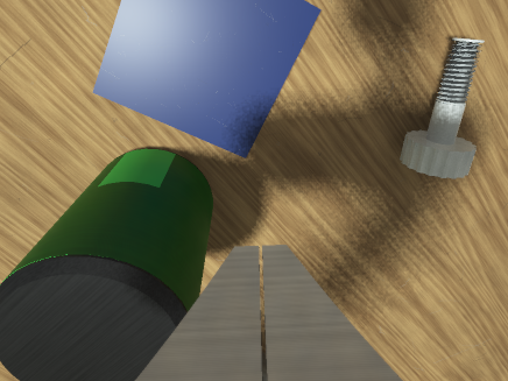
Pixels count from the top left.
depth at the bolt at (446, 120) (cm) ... 18.5
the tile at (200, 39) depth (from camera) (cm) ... 18.4
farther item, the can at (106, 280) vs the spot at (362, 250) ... spot at (362, 250)
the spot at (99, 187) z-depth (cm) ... 17.0
